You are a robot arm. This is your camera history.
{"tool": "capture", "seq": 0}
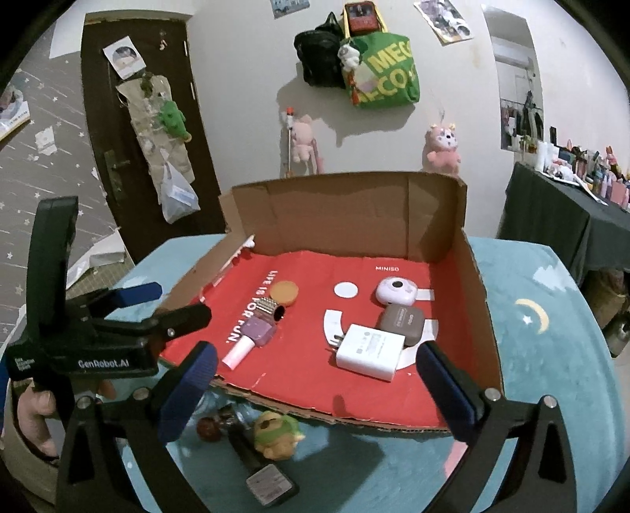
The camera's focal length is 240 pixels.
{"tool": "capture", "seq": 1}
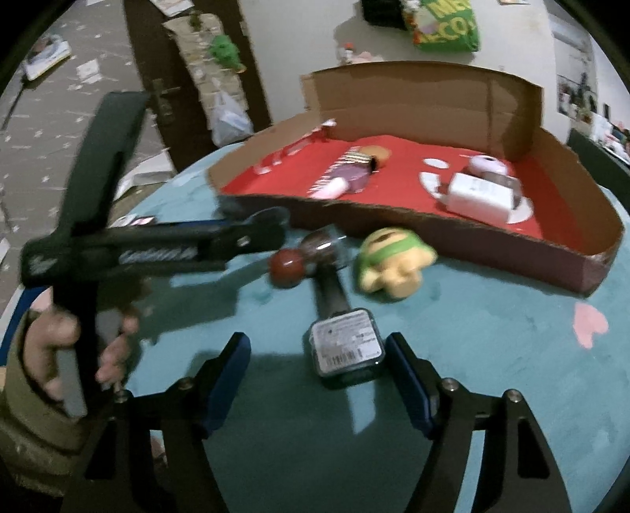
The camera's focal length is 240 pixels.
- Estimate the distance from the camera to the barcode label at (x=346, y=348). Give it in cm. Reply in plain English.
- I'd estimate 10.7 cm.
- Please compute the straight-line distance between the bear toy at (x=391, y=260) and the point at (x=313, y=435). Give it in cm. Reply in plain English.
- My estimate is 10.0 cm.
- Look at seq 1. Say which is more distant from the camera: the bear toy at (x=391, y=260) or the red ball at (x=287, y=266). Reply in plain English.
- The red ball is further.
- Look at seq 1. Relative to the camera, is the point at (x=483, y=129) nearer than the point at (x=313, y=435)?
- no
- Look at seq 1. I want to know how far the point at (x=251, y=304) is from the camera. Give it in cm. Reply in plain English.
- 16.3 cm.
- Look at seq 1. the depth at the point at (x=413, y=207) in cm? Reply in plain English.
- I'd estimate 19.8 cm.
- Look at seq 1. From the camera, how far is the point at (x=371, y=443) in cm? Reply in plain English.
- Looks like 8.9 cm.
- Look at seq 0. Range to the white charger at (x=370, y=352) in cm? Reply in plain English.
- Roughly 21.4 cm.
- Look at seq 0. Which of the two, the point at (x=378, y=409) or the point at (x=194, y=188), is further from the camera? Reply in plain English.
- The point at (x=194, y=188), by depth.
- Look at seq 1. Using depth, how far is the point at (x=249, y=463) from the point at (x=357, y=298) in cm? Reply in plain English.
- Approximately 11.6 cm.
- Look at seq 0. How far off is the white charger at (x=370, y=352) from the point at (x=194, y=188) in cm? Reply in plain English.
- Somewhere around 147.2 cm.
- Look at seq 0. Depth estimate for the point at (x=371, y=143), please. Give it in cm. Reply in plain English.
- 108.8 cm.
